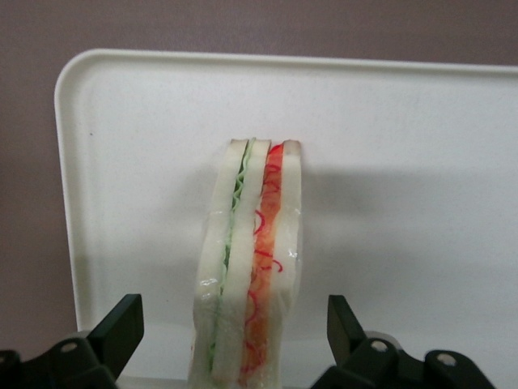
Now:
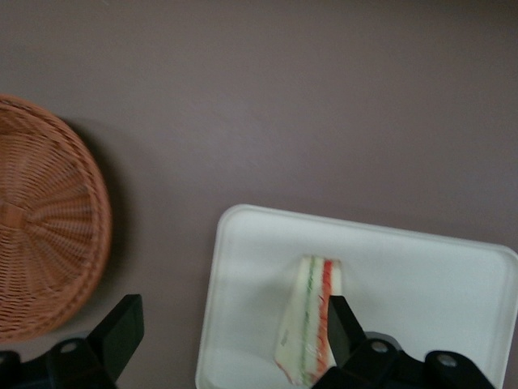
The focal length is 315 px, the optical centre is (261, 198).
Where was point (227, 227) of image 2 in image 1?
[74, 102]
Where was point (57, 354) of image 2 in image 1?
on the gripper
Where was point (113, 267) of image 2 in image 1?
out of view
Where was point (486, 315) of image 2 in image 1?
out of view
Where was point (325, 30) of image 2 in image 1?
out of view
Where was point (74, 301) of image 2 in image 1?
out of view
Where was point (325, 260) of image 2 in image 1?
[271, 144]
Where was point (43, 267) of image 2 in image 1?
out of view
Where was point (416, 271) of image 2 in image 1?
[444, 144]
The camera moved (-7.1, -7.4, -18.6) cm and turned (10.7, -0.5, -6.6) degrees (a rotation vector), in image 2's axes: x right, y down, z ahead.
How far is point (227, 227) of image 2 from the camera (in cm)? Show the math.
Same point in image 1: (74, 102)
Lens distortion: small
Without the rotation = (74, 102) rotated by (-10.7, 0.5, 6.6) degrees = (94, 144)
Shift in x = 94 - 227 = -133 px
Pixels from centre = 94 - 261 = -167 px
Depth = (focal length · move right - pixels from centre · move ahead) / shift = (315 · (-7.1) - (-167) · (-18.6)) / (-133) = (-2236.5 - 3106.2) / (-133) = -5342.7 / (-133) = 40.2 cm
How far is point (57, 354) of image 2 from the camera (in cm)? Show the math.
Same point in image 1: it moves with the camera, so can't triangulate
Depth by eye ≈ 10.0 cm
